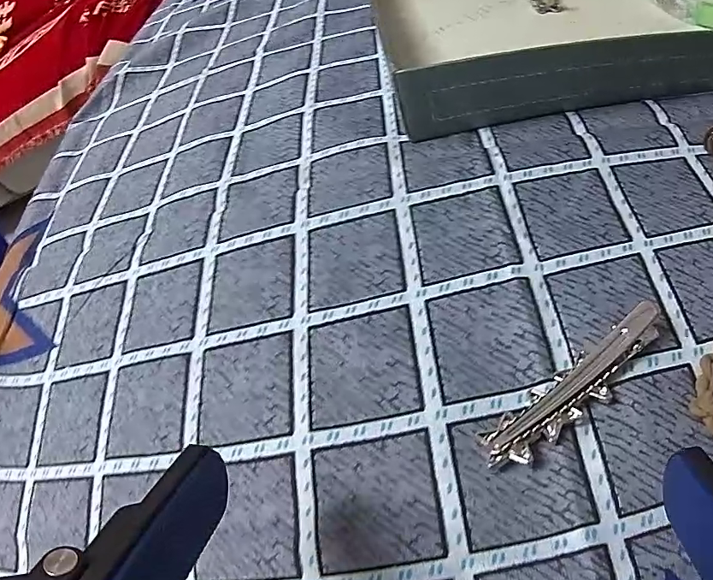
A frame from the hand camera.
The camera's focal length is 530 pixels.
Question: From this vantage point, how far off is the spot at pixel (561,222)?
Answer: 17.0 cm

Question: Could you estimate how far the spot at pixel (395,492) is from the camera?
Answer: 13.2 cm

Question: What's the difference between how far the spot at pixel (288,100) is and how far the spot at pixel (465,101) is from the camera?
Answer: 6.6 cm

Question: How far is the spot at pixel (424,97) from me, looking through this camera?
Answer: 19.9 cm

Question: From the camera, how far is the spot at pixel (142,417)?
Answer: 16.9 cm

